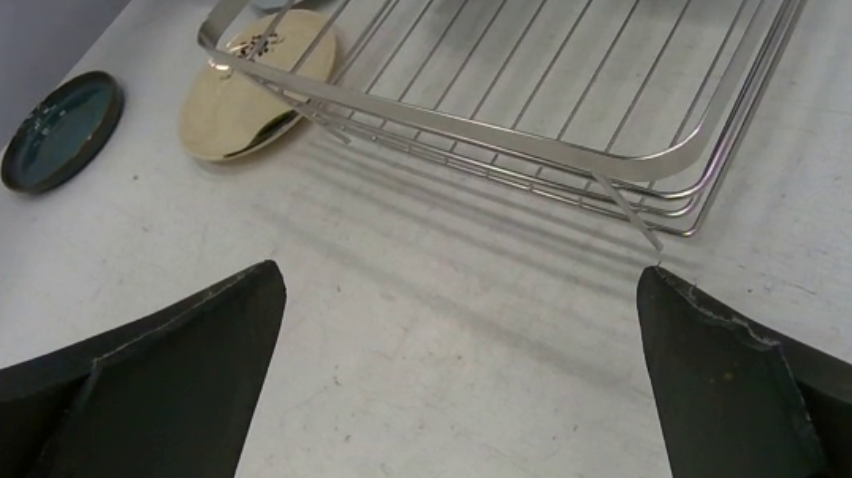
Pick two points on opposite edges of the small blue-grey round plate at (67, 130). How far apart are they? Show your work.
Actual size ≈ 13.7 cm
Edge pixels: (9, 188), (114, 83)
Size in the image = √((114 − 9)² + (188 − 83)²) = 148 px
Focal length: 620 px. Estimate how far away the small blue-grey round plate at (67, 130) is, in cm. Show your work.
Depth = focal length × actual size ÷ size in the image = 620 × 13.7 ÷ 148 = 57.4 cm
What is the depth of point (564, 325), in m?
0.305
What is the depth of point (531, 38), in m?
0.416
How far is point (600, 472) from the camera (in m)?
0.265
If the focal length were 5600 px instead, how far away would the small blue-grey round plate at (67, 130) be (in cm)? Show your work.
Depth = focal length × actual size ÷ size in the image = 5600 × 13.7 ÷ 148 = 518.4 cm
